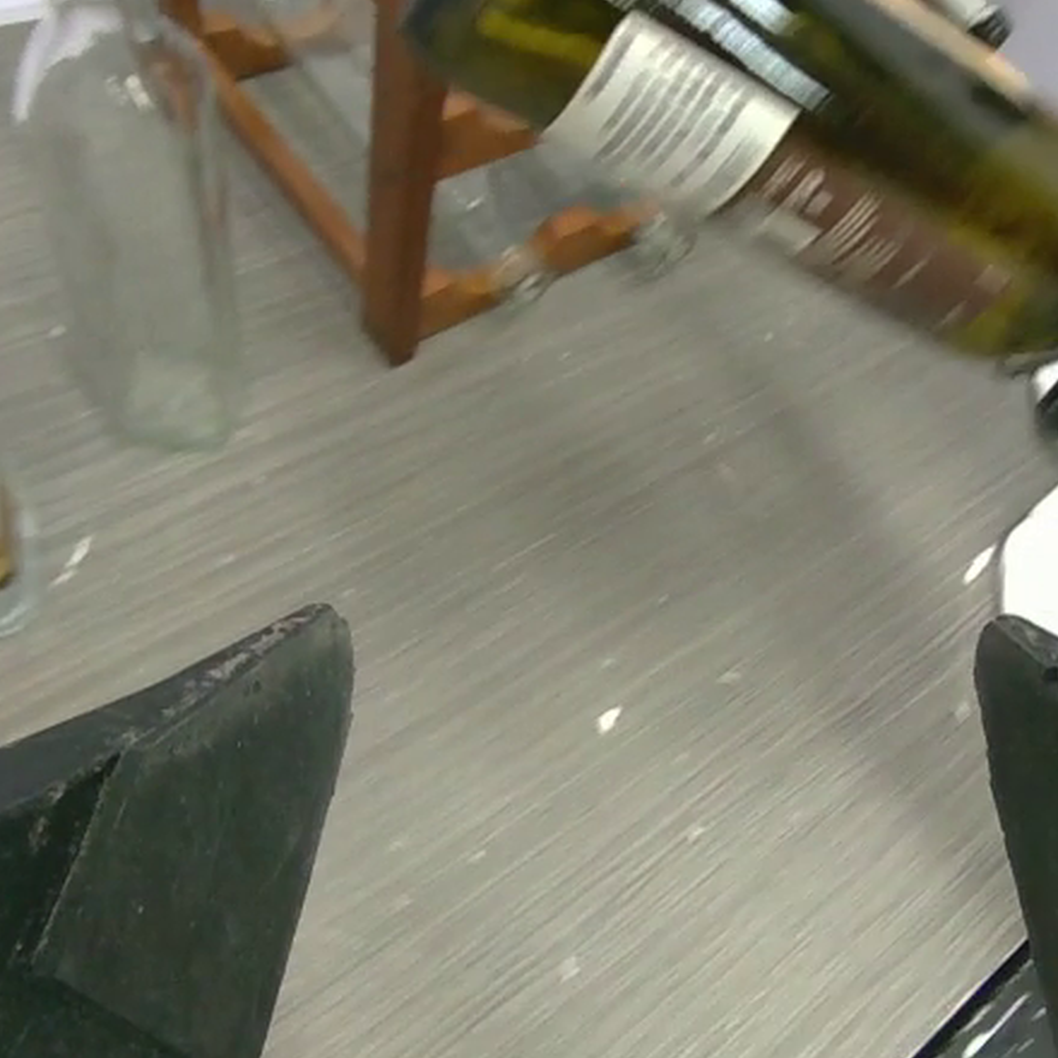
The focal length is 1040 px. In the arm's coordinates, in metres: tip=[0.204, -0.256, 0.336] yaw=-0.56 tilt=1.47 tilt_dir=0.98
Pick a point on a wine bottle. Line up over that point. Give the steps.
Wine bottle: pixel (717, 51)
Where the gripper would land: (425, 988)
Offset right in the image ≈ 0.010 m
Offset up in the image ≈ 0.142 m
Image right, in the arm's axes = (cos(yaw), sin(yaw)) = (cos(-0.56), sin(-0.56)) = (0.847, -0.531)
Image up, in the arm's axes = (-sin(yaw), cos(yaw)) = (0.531, 0.847)
Move = offset right · image right + offset up · image up = 0.010 · (0.847, -0.531) + 0.142 · (0.531, 0.847) = (0.084, 0.115) m
Target = tip + move = (0.204, -0.256) + (0.084, 0.115) = (0.288, -0.141) m
Distance to move = √(0.084² + 0.115²) = 0.142 m
Lined up before the move (within 0.02 m)? 0.142 ≥ 0.02, so no
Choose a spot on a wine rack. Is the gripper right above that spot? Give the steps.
Wine rack: pixel (441, 135)
Where the gripper would land: (425, 988)
Offset right in the image ≈ -0.051 m
Offset up in the image ≈ 0.295 m
Image right, in the arm's axes = (cos(yaw), sin(yaw)) = (cos(-0.56), sin(-0.56)) = (0.847, -0.531)
Image up, in the arm's axes = (-sin(yaw), cos(yaw)) = (0.531, 0.847)
Move = offset right · image right + offset up · image up = -0.051 · (0.847, -0.531) + 0.295 · (0.531, 0.847) = (0.113, 0.277) m
Target = tip + move = (0.204, -0.256) + (0.113, 0.277) = (0.317, 0.021) m
Distance to move = √(0.113² + 0.277²) = 0.299 m
Lined up (within 0.02 m)? 0.299 ≥ 0.02, so no
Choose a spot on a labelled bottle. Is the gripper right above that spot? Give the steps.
Labelled bottle: pixel (114, 87)
Where the gripper would land: (425, 988)
Offset right in the image ≈ -0.149 m
Offset up in the image ≈ 0.219 m
Image right, in the arm's axes = (cos(yaw), sin(yaw)) = (cos(-0.56), sin(-0.56)) = (0.847, -0.531)
Image up, in the arm's axes = (-sin(yaw), cos(yaw)) = (0.531, 0.847)
Move = offset right · image right + offset up · image up = -0.149 · (0.847, -0.531) + 0.219 · (0.531, 0.847) = (-0.010, 0.265) m
Target = tip + move = (0.204, -0.256) + (-0.010, 0.265) = (0.194, 0.009) m
Distance to move = √((-0.010)² + 0.265²) = 0.265 m
Lined up (within 0.02 m)? 0.265 ≥ 0.02, so no
